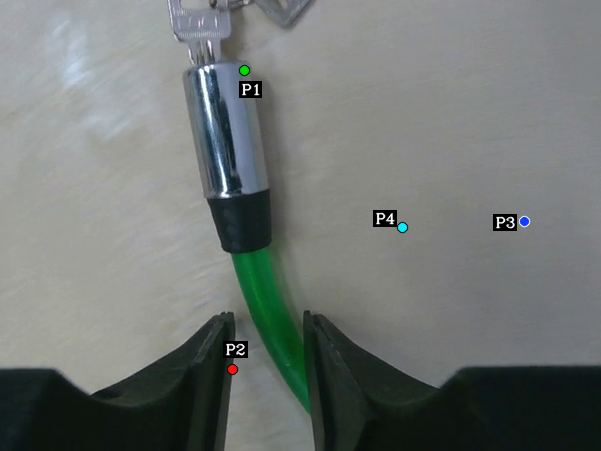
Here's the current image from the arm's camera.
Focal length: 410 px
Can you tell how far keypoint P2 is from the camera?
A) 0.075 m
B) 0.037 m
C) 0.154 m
C) 0.154 m
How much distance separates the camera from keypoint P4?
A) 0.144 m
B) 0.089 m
A) 0.144 m
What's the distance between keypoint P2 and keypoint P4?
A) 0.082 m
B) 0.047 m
A) 0.082 m
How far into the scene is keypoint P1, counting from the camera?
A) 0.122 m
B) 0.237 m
A) 0.122 m
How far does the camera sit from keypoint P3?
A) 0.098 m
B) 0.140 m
B) 0.140 m
